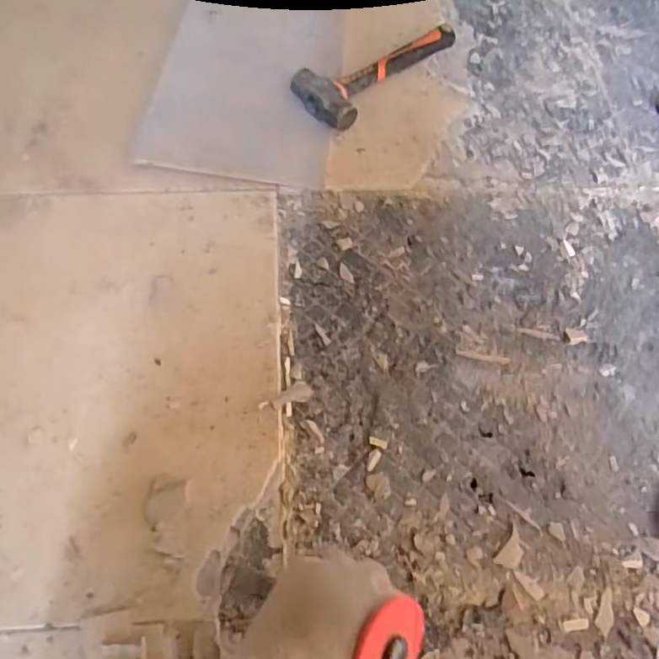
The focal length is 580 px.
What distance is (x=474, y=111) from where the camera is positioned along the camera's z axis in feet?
2.847

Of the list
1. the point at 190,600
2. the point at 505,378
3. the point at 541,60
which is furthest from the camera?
the point at 541,60

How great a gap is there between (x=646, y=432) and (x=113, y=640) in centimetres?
56.0

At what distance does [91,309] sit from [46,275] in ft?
0.239

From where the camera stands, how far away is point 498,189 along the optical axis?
0.793 m

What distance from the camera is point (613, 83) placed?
91.8 cm

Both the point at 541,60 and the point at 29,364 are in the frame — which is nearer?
the point at 29,364

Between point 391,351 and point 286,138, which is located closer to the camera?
point 391,351

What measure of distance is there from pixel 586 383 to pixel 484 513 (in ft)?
0.647

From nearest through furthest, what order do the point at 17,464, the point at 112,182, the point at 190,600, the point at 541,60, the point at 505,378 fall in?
the point at 190,600
the point at 17,464
the point at 505,378
the point at 112,182
the point at 541,60

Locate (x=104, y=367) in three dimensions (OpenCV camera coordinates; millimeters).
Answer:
(-240, 41, 623)

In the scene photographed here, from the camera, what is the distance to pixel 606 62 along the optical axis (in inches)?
37.24

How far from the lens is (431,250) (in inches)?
28.84

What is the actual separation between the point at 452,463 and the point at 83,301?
0.444m

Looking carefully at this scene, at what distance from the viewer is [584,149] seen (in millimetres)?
842

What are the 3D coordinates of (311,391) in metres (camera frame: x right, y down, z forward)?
(-0.020, 0.067, 0.629)

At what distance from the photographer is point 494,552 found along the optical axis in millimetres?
556

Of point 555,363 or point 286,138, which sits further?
point 286,138

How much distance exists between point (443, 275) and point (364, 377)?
17.2 cm

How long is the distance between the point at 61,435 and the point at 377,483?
1.054 ft

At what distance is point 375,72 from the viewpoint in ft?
2.760

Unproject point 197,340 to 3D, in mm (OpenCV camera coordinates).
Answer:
(-147, 12, 648)

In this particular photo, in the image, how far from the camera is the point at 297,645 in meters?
0.395
